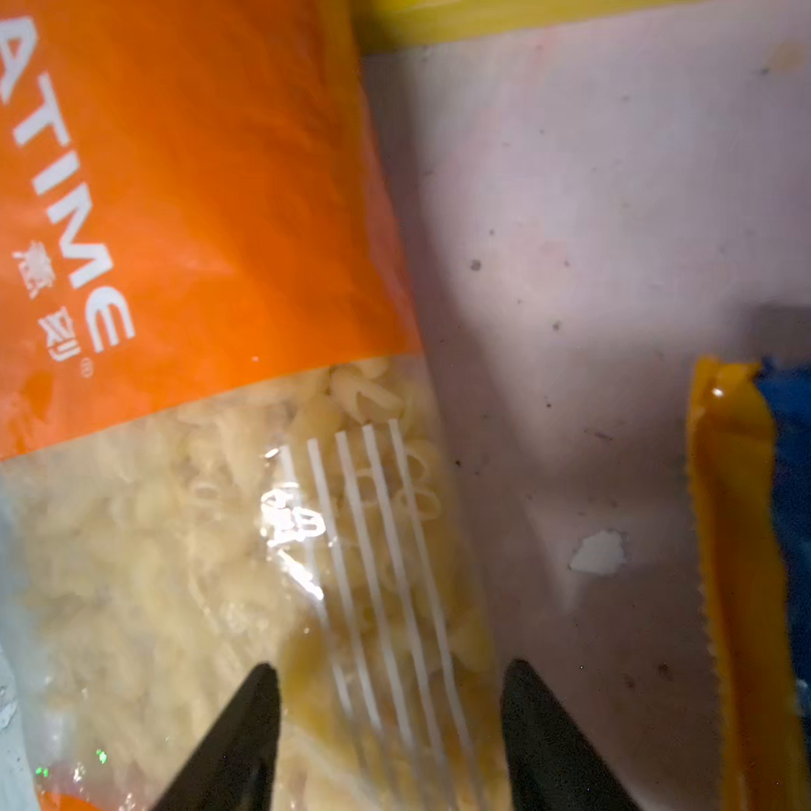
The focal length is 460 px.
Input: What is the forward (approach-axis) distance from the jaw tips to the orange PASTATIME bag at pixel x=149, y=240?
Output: That'd be 0.038 m.
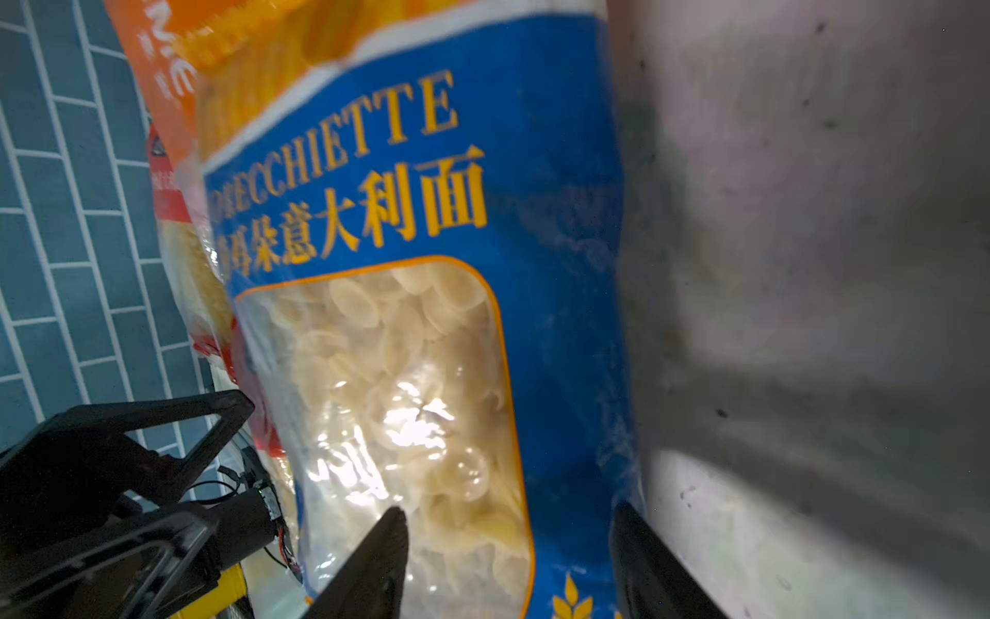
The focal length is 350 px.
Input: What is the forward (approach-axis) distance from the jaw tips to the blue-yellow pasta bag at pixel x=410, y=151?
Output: That'd be 0.027 m.
